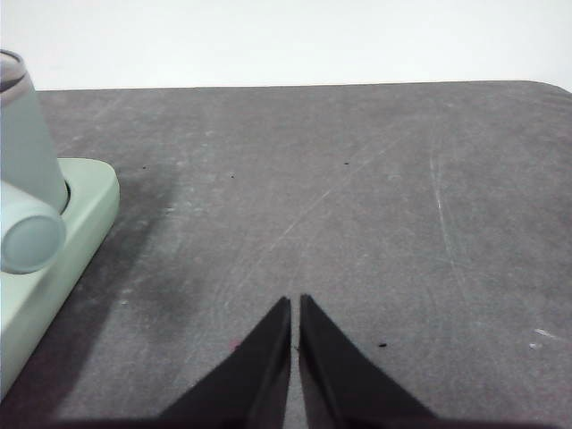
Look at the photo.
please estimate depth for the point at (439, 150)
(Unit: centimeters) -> 47.3 cm.
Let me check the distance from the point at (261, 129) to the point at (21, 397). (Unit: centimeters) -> 39.3 cm.
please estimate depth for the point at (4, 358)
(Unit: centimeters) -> 19.3 cm.
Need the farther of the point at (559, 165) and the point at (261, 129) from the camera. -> The point at (261, 129).
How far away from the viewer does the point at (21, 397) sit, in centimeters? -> 22.3 cm.
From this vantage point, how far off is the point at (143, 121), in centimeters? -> 56.3 cm.
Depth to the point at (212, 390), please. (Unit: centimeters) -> 7.4 cm.
